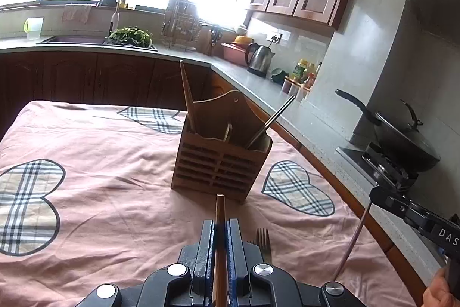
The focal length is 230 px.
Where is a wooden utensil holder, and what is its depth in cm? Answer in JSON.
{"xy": [209, 165], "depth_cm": 38.3}
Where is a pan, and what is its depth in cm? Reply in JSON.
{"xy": [404, 145], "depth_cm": 55.8}
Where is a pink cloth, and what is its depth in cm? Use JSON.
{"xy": [126, 226], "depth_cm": 30.4}
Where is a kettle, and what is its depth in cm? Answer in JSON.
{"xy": [258, 57], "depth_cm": 148.3}
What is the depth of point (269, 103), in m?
0.917
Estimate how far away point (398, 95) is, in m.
0.766
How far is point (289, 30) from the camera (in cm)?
147.5
